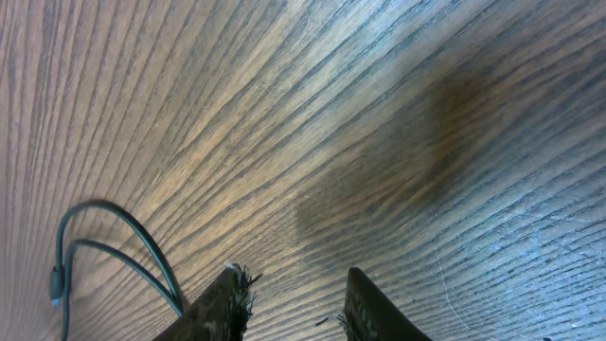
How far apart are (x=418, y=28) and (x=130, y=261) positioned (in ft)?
0.681

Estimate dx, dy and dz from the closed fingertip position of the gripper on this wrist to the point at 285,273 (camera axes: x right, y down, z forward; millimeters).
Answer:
(-7, 15, 51)

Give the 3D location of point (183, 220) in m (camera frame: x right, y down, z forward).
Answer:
(-0.062, 0.027, 0.164)

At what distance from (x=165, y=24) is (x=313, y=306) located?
14.1 cm

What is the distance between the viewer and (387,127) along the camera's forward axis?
0.104 m

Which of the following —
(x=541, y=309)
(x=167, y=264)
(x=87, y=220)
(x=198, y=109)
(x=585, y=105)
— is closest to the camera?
(x=585, y=105)

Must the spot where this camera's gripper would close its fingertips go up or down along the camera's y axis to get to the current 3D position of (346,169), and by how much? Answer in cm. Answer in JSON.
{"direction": "up", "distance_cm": 3.5}

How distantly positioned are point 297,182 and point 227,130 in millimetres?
38

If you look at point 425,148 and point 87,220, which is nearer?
point 425,148

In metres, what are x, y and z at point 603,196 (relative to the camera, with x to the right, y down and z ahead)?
(0.085, 0.008, 0.085)

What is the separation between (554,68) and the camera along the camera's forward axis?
0.265 feet

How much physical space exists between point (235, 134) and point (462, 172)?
8.8 centimetres

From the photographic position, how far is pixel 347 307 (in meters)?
0.092

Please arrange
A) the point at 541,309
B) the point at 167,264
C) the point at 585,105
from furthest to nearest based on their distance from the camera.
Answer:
the point at 167,264, the point at 541,309, the point at 585,105

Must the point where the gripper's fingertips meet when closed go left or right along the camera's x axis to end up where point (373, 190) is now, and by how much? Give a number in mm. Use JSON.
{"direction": "right", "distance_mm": 27}

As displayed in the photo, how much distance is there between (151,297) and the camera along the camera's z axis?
0.669 ft

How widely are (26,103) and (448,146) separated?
24.1cm

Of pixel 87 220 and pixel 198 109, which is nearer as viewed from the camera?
pixel 198 109

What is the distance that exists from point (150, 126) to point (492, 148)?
14.6 centimetres

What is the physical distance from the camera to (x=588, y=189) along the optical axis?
0.086m

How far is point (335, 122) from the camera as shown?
11.1cm

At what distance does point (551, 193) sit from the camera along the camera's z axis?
0.295 feet

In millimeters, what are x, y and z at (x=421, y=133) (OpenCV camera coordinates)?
(40, -12, 100)

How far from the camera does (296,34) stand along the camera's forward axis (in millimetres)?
106

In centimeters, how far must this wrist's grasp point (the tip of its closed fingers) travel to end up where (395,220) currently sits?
4.3

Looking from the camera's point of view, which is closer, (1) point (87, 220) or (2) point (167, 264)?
(2) point (167, 264)

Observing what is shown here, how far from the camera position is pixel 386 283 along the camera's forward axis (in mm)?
124
